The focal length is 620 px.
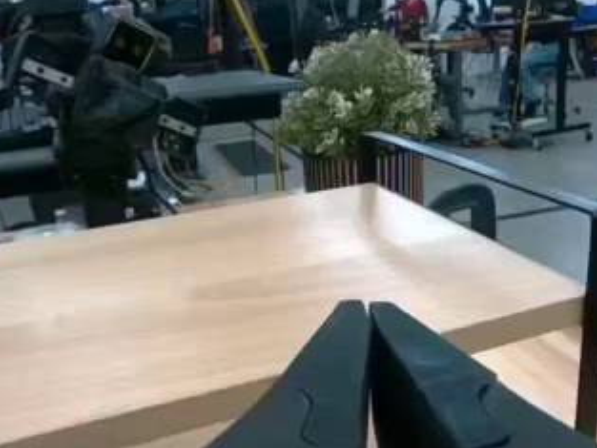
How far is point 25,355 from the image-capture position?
217 mm

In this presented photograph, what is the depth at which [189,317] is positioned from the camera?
0.237 meters

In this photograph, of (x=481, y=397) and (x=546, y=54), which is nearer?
(x=481, y=397)

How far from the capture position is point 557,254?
2.884 meters

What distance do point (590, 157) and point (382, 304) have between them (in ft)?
15.702

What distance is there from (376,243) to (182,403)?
0.469ft

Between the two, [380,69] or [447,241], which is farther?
[380,69]

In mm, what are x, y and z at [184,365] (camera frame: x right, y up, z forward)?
(-37, -46, 203)

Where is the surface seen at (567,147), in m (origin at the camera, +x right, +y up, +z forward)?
(2.063, 0.584, 4.675)

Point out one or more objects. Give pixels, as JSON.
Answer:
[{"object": "black frame rail", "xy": [510, 183]}]

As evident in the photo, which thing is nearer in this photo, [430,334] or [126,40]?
[430,334]

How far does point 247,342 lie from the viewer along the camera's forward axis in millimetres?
216

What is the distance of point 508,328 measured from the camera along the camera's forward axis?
22.0 cm

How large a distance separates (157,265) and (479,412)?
0.784 ft

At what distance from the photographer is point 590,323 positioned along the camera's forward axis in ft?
0.760

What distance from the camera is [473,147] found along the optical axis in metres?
5.003

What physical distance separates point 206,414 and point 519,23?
5203mm

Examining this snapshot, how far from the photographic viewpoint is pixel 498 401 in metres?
0.068
